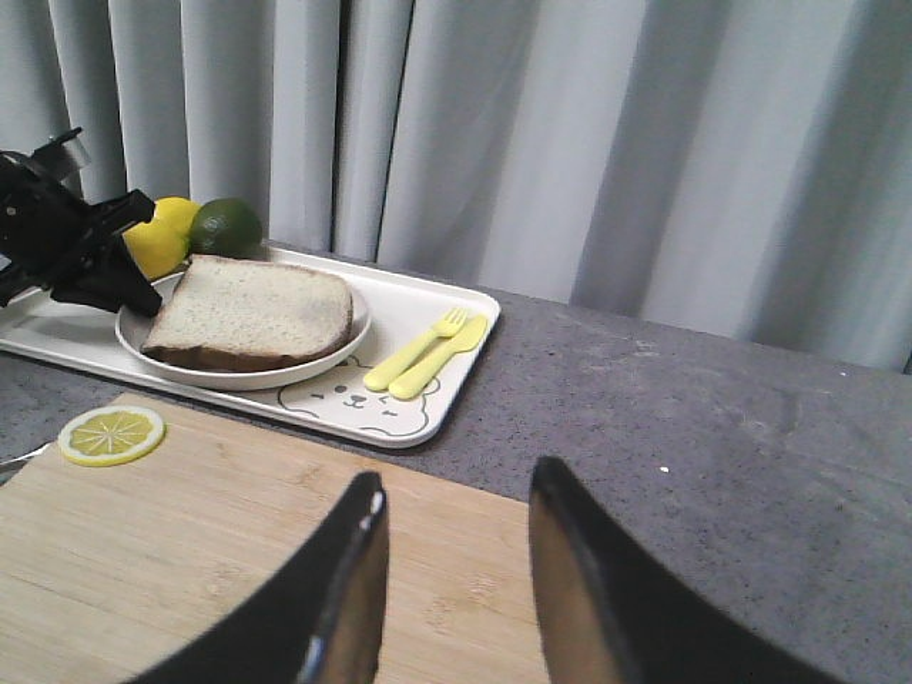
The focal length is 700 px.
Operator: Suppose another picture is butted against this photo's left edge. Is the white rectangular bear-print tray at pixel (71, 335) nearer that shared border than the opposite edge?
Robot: yes
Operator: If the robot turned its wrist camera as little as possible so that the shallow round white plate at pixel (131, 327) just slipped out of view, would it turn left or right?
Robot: right
